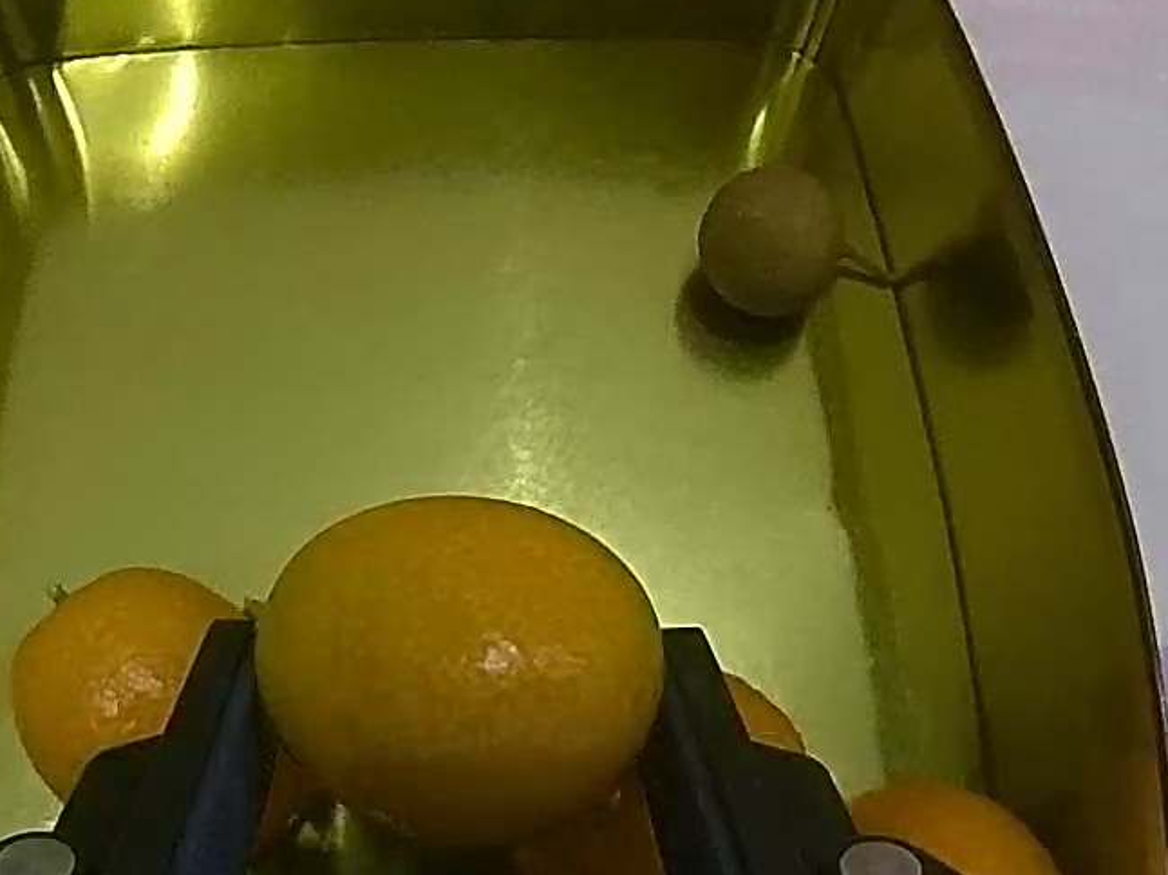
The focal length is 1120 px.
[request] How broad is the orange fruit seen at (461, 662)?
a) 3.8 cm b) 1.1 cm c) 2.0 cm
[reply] a) 3.8 cm
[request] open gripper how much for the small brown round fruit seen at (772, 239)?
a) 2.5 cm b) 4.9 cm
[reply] a) 2.5 cm
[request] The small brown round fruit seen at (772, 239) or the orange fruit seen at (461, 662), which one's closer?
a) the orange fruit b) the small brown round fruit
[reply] a) the orange fruit
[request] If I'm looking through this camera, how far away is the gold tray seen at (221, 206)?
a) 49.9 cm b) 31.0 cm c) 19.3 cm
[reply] c) 19.3 cm
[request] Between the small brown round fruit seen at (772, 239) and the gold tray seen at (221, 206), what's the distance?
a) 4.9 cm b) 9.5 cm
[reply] b) 9.5 cm
